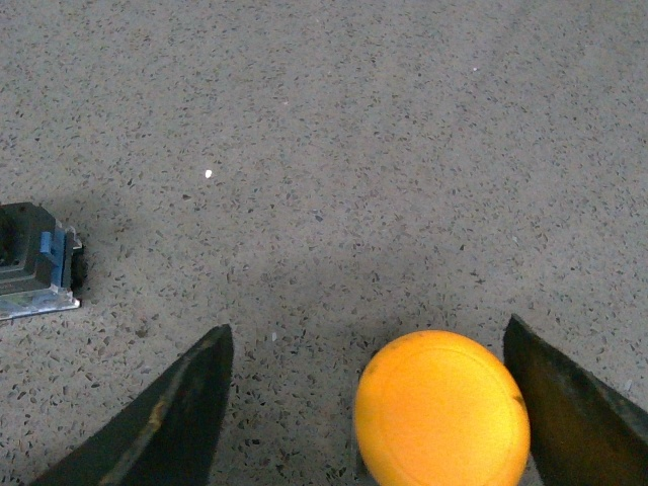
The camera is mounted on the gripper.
Which is further off, the spot at x=577, y=213 or the yellow cap at x=442, y=410? spot at x=577, y=213
In three-dimensional space, how far apart are the spot at x=337, y=444 and the spot at x=323, y=324? Report lengths in m. 0.046
Depth estimate for the spot at x=174, y=199, please. Report lengths in m. 0.190
Estimate the real-world distance between the spot at x=39, y=170 and the yellow cap at x=442, y=410. Report lengths in m. 0.204
The spot at x=577, y=213 from the spot at x=235, y=102, distance? Report lengths in m. 0.194
At what distance from the camera does the spot at x=337, y=444 appear? Report lengths in m. 0.150
Tell me the distance between the camera and the spot at x=366, y=85. Report lengths in m. 0.242
